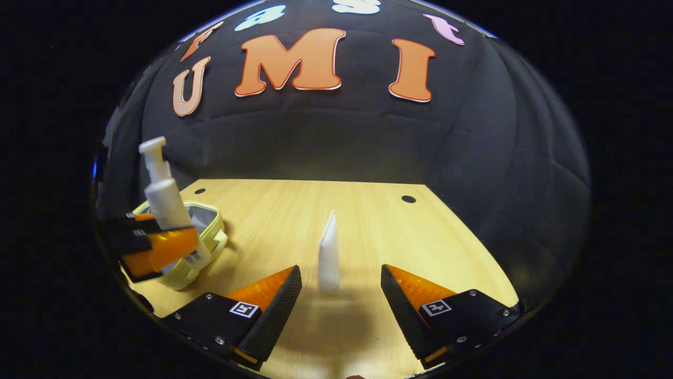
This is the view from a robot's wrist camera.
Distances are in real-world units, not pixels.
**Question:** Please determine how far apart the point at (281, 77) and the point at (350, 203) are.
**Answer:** About 20.6 in, straight-line.

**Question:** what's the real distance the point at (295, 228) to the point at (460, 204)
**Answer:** My estimate is 27.1 in.

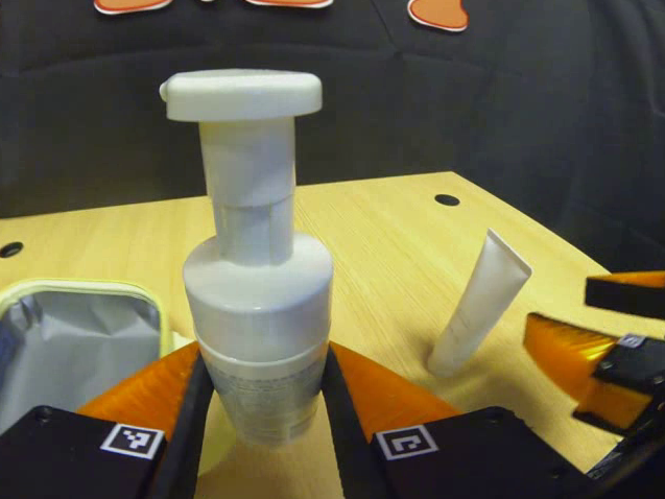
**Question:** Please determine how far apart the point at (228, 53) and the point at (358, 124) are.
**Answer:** About 11.4 in, straight-line.

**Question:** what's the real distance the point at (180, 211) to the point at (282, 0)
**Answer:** My estimate is 17.8 in.

